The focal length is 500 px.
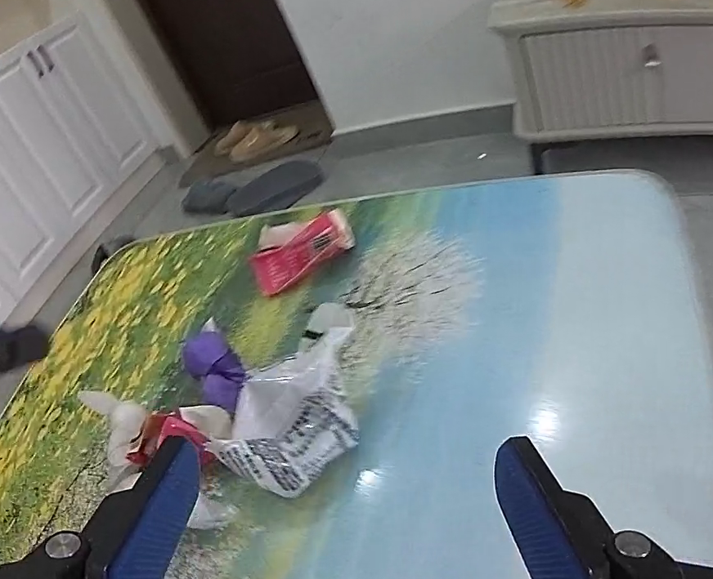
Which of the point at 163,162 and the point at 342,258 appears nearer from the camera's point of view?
the point at 342,258

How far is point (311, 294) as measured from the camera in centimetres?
36.0

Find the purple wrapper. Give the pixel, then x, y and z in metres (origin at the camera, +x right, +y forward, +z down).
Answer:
(217, 363), at (-0.085, 0.298, 0.045)

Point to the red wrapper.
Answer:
[172, 429]

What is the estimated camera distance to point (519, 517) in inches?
3.70

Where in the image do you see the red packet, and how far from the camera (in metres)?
(303,249), 0.378 metres

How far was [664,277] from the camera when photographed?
25.4cm

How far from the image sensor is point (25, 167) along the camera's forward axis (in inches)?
64.76

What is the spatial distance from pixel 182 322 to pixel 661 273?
13.91 inches

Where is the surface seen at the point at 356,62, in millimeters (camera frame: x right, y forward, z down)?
(1, 1384, -673)

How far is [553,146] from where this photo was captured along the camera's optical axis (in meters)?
1.101

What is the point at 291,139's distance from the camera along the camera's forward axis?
1.911 meters

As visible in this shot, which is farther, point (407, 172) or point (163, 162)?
point (163, 162)

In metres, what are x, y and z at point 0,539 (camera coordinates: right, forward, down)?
(-0.280, 0.285, 0.193)

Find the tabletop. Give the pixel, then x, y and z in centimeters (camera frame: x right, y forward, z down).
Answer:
(561, 318), at (11.4, 26.4, 1.5)

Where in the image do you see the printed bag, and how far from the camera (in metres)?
[295, 416], 0.247 metres

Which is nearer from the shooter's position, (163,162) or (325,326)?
(325,326)

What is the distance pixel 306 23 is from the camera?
1.328m

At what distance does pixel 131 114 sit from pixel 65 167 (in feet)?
1.606

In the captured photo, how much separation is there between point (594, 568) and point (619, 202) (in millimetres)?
304

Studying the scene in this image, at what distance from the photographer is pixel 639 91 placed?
0.898 meters

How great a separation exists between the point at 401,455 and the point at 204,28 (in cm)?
235.2
